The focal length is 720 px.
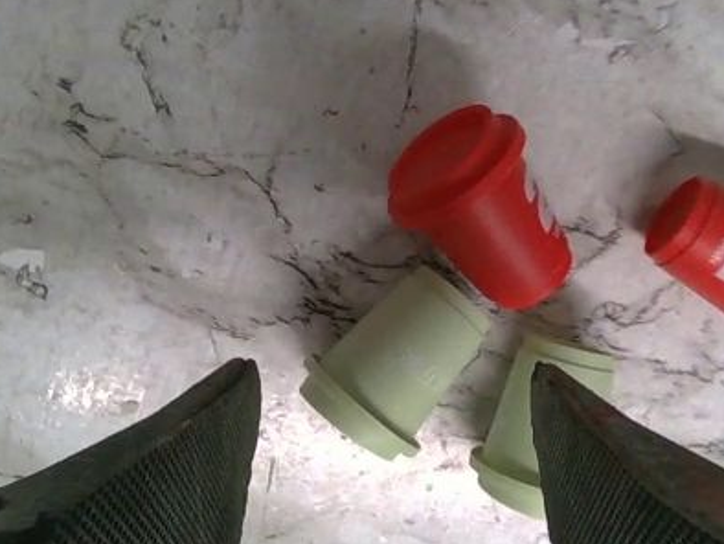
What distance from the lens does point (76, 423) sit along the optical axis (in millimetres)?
197

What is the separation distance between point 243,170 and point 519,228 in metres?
0.070

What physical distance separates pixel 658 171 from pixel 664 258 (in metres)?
0.027

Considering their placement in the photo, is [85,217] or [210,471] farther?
[85,217]

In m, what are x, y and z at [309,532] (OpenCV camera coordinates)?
(-0.015, 0.076, 0.210)

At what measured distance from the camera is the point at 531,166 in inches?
7.40

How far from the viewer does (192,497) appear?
0.324 feet

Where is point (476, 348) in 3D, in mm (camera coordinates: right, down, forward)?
(29, 19, 180)

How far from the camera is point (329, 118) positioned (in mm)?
182

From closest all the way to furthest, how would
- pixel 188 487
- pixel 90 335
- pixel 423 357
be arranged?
pixel 188 487, pixel 423 357, pixel 90 335

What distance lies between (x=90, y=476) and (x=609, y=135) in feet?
0.502

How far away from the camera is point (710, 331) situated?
0.666 feet

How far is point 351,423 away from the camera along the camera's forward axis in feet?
0.546

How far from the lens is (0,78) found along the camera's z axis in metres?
0.175

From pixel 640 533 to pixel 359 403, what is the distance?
0.092 metres

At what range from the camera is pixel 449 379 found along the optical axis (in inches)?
6.94

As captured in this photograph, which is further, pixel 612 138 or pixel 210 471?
pixel 612 138

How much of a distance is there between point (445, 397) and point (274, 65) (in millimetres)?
100

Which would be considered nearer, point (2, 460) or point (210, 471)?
point (210, 471)

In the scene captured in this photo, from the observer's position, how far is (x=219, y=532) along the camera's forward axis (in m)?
0.113

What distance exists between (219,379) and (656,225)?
0.405ft

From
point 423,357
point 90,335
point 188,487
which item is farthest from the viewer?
point 90,335

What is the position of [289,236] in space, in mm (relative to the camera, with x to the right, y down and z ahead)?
(-19, -9, 188)
